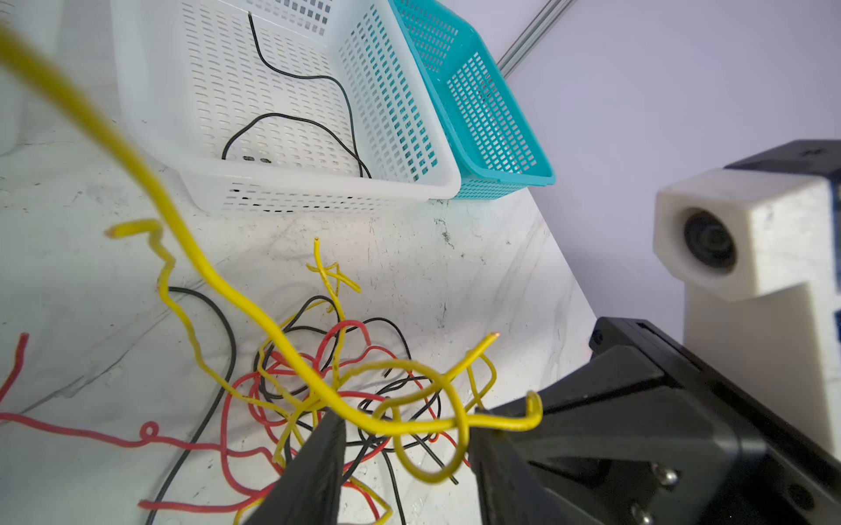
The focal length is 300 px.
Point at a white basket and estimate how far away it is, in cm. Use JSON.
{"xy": [197, 82], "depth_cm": 29.1}
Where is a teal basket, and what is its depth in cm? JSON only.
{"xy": [503, 162], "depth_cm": 56.4}
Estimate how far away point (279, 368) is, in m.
0.238
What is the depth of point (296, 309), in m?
0.266
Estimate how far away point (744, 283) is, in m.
0.082
